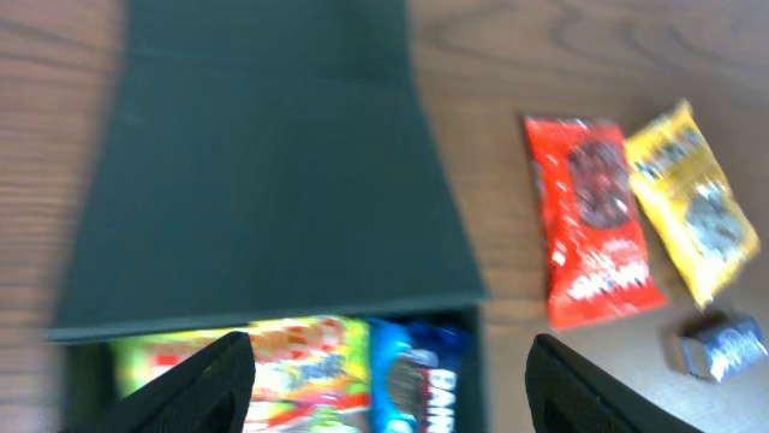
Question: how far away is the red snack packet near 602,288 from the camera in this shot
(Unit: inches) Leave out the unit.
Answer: 12.6

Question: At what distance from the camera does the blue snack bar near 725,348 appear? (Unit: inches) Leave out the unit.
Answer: 13.9

